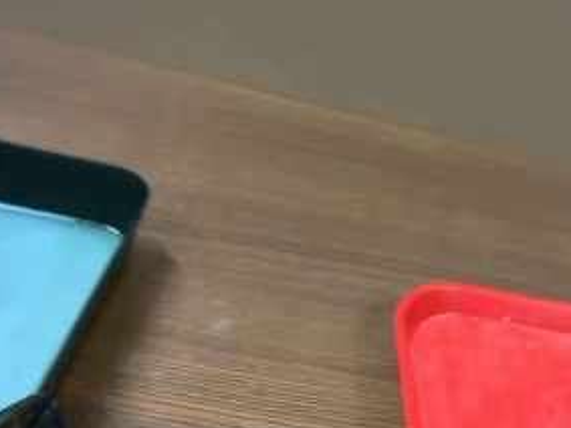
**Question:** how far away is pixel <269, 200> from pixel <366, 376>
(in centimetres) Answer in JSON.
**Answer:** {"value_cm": 16.3}

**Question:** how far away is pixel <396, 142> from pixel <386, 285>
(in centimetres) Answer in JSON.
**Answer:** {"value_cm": 21.0}

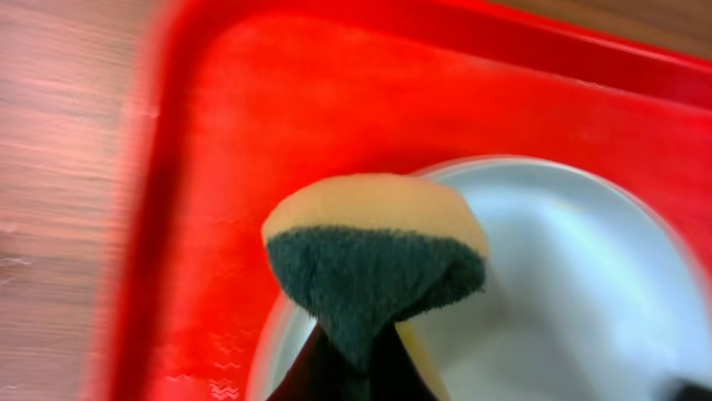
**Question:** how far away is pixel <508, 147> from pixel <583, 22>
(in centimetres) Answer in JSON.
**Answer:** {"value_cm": 7.6}

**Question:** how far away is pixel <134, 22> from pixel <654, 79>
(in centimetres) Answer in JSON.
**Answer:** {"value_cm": 23.3}

